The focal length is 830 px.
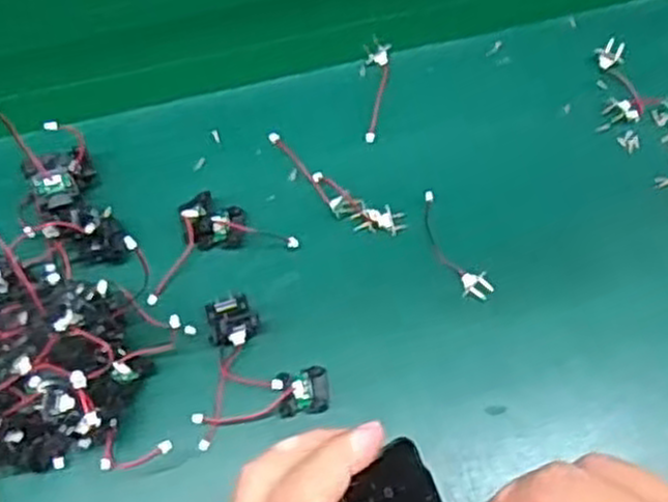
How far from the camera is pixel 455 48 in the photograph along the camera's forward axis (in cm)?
47.0

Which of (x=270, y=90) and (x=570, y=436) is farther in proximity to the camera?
(x=270, y=90)

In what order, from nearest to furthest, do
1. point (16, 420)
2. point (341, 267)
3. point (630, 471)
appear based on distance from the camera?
point (630, 471) < point (16, 420) < point (341, 267)

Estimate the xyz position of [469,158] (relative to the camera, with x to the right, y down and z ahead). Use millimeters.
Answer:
(73, -50, 444)

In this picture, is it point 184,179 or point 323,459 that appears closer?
point 323,459

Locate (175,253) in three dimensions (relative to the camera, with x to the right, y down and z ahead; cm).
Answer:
(-8.2, 0.1, 42.3)

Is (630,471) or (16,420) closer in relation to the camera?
(630,471)

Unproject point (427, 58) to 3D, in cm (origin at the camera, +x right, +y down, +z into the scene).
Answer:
(5.3, -10.9, 46.7)

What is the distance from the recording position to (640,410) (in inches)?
15.84

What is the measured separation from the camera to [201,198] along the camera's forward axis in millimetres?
423

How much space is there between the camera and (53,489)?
382 millimetres

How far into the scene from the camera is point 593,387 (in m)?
0.405

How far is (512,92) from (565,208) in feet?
0.238

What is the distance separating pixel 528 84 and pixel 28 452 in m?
0.321

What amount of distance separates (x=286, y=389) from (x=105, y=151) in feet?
0.544

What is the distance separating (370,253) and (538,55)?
0.505ft

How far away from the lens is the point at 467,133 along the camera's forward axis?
0.449 metres

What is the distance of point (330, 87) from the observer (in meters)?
0.462

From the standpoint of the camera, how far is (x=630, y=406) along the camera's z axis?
40.2cm

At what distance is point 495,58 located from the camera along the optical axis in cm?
46.5

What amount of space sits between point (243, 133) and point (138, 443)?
17.3 centimetres

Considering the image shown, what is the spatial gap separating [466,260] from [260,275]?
10.6cm

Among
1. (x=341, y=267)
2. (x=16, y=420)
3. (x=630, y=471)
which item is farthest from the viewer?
(x=341, y=267)
